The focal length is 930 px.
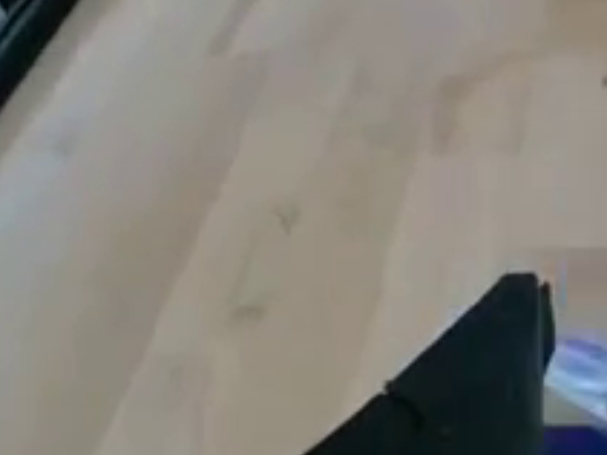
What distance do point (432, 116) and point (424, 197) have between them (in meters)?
0.048

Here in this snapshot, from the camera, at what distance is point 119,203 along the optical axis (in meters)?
0.468

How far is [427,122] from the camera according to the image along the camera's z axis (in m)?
0.426

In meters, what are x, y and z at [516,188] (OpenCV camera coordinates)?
(0.089, -0.016, 0.382)

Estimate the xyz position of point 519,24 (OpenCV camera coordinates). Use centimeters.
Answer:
(10.6, -10.0, 44.6)

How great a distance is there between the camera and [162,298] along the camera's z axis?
419mm

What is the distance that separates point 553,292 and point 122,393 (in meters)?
0.173

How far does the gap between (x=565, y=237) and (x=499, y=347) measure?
0.287 meters

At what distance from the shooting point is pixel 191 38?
1.752 ft

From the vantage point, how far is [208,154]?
1.535ft

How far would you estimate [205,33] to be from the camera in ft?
1.752

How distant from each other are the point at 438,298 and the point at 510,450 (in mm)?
293

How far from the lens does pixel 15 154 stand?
0.522m

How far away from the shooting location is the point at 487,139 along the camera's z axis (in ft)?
1.330

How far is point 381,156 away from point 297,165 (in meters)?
0.040

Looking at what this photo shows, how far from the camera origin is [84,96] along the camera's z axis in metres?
0.534

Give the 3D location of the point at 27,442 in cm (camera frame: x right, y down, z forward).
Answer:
(-10.1, 8.0, 39.8)

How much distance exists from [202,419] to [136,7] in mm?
292
